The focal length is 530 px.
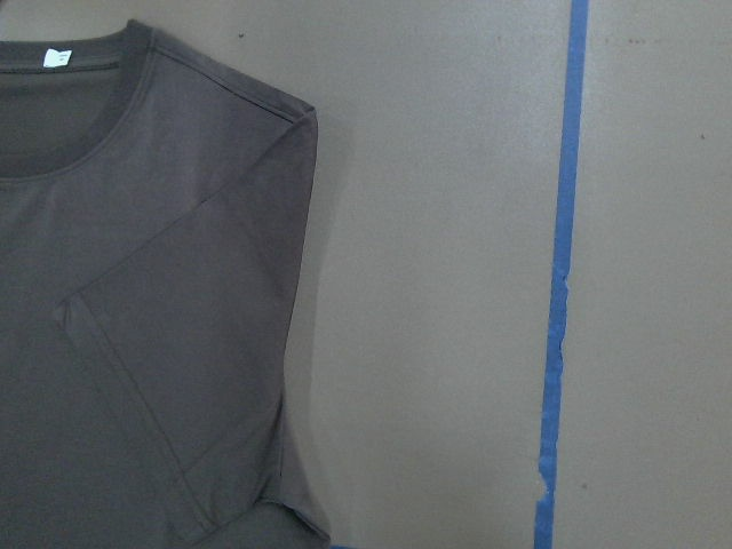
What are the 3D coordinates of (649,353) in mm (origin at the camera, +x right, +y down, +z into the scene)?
(164, 47, 307)

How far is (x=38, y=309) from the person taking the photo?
0.353 meters

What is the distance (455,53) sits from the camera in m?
0.336

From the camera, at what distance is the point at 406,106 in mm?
337

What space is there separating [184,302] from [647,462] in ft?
0.970

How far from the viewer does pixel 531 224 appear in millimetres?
321

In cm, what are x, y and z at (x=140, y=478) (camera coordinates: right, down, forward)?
(-14.4, 13.0, 33.4)

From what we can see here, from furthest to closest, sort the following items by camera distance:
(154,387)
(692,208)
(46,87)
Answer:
(46,87) > (154,387) > (692,208)

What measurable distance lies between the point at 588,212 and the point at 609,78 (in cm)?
8.4

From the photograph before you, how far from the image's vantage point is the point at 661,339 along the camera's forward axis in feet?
1.008

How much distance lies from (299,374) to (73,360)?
15.1cm

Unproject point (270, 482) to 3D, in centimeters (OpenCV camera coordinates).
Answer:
(-5.9, 12.8, 32.3)

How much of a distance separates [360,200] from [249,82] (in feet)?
0.359

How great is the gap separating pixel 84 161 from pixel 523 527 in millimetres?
365

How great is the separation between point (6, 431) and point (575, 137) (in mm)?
412

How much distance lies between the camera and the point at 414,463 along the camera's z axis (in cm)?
31.8

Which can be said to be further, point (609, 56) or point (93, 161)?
point (93, 161)

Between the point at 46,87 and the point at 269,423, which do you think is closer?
the point at 269,423

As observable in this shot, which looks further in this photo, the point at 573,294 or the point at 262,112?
the point at 262,112

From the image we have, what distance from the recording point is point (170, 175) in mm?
351

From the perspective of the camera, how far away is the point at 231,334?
337 mm

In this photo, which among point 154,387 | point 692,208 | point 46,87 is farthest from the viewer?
point 46,87

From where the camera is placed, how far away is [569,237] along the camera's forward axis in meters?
0.318
